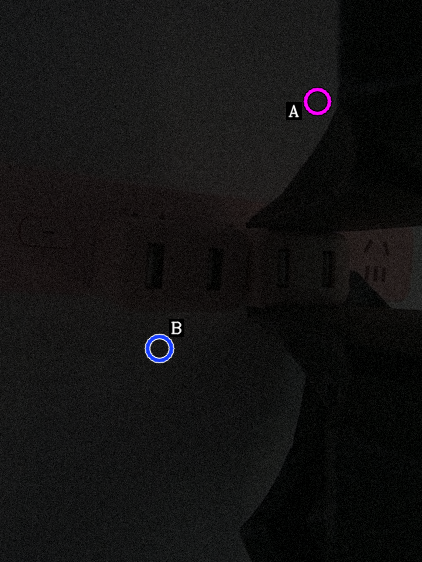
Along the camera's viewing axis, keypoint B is 18 centimeters out.
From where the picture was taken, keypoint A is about 21 centimeters away.
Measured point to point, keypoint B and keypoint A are 16 centimeters apart.
